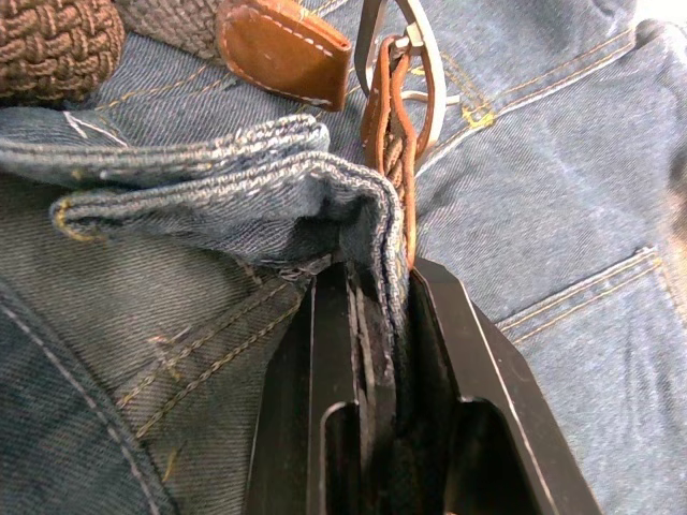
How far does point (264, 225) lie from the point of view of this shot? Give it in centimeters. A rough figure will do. 8 centimeters
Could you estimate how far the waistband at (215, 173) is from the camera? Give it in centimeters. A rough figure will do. 6 centimeters
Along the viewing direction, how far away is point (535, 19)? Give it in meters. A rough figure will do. 0.20 meters
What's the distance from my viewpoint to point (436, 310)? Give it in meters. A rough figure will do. 0.07 meters
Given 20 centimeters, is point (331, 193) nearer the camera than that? Yes
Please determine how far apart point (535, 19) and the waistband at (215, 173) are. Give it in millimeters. 207 millimeters
